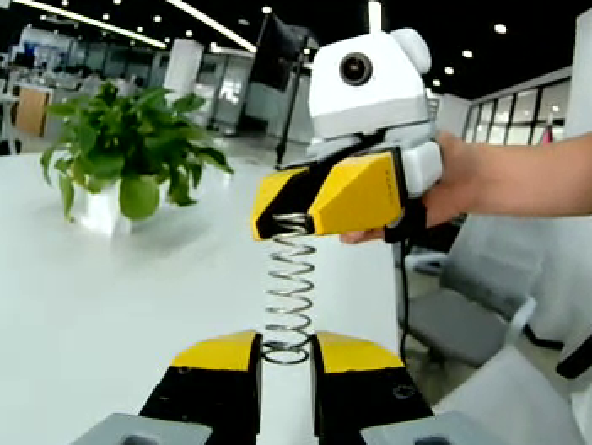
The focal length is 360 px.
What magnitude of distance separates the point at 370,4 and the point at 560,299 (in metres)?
3.888

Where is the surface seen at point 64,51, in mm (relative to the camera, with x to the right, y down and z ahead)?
(-4144, -2956, 4866)

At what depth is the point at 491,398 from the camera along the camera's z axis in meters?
0.277

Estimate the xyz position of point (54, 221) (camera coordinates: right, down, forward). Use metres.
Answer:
(-0.476, 0.012, 0.594)

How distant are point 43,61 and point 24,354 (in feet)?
22.461

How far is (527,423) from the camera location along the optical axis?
0.738 ft

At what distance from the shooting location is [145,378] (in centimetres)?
34.2

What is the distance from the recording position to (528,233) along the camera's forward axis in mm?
1470

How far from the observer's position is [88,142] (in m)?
0.521

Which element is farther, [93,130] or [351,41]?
[93,130]

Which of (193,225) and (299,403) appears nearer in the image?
(299,403)

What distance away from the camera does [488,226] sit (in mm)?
1540

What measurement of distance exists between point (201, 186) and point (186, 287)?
647 mm

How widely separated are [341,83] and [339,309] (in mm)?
467

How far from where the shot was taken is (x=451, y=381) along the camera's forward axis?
1.390 meters

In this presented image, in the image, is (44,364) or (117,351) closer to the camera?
(44,364)

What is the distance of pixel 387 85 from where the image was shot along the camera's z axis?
204mm

